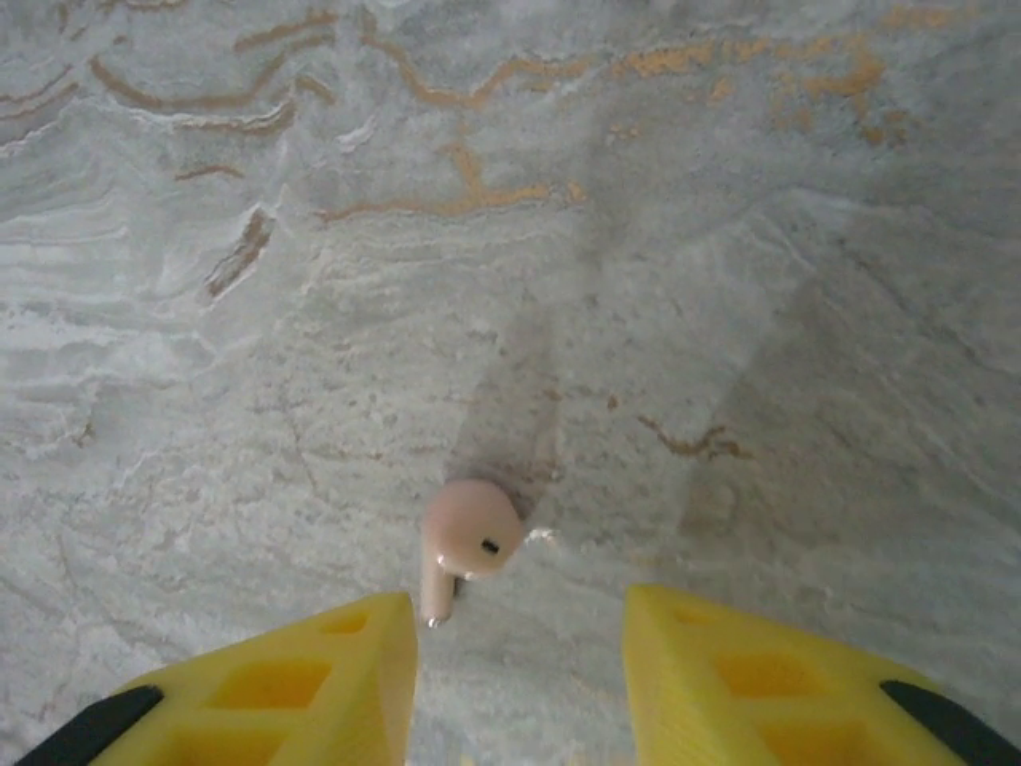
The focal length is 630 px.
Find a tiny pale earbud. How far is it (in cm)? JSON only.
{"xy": [473, 530], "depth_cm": 10.1}
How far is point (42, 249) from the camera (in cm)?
14.7
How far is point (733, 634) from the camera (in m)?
0.074
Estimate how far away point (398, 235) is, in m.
0.102
